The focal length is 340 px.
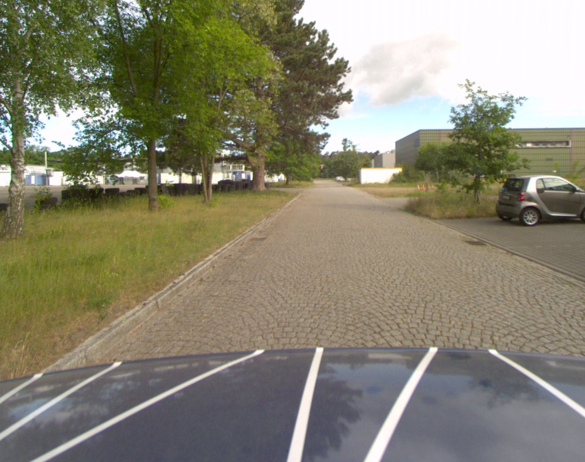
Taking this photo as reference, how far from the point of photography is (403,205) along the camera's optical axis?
61.2ft

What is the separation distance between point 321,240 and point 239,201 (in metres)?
10.4

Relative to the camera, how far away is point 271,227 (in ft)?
39.6

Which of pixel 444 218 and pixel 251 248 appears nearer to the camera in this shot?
pixel 251 248

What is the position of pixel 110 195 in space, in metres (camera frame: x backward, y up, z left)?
(-17.01, 1.81, 8.70)

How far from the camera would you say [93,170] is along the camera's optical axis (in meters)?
14.2

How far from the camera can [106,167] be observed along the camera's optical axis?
46.6 feet

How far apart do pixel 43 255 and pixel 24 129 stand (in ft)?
7.96

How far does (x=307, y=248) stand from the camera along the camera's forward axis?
8.20 m

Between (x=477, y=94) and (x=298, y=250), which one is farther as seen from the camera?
(x=477, y=94)

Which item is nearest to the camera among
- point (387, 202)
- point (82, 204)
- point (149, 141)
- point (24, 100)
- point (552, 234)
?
point (24, 100)

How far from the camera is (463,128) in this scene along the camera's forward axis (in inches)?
542

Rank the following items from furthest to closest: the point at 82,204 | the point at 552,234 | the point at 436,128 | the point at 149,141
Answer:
the point at 436,128 → the point at 82,204 → the point at 149,141 → the point at 552,234

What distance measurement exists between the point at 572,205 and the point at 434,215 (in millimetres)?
4439

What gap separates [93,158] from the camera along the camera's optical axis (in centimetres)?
1385

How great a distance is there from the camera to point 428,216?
42.8ft

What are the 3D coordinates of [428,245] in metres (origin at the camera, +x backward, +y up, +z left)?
(-8.36, -0.35, -3.46)

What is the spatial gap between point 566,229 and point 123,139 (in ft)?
46.4

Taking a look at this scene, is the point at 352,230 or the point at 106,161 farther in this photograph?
the point at 106,161

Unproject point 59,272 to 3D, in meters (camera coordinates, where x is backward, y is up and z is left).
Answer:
(-5.27, -0.54, 3.29)

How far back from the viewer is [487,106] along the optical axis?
41.5 feet

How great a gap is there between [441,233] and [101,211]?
13153 millimetres

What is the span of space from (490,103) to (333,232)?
9.52 meters
